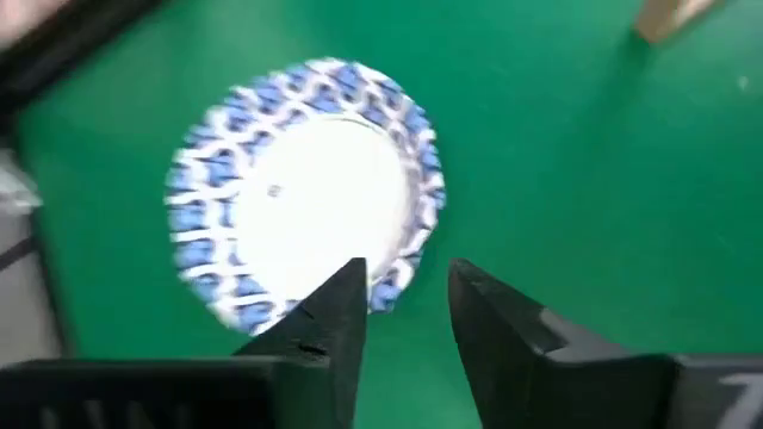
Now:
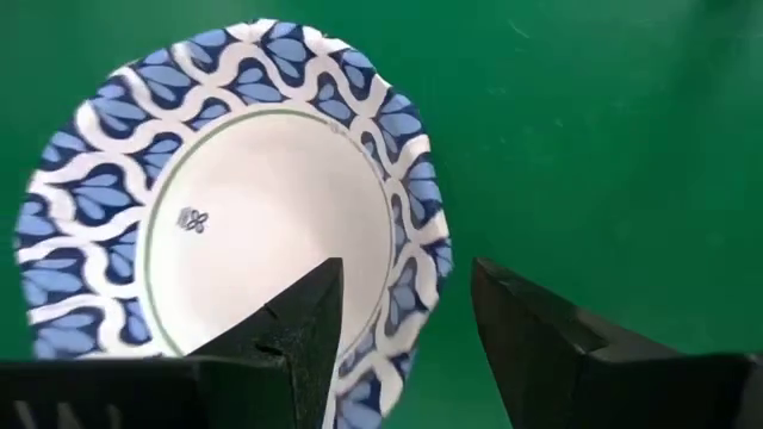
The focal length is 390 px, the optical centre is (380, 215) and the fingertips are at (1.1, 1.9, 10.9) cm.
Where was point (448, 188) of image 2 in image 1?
[446, 174]
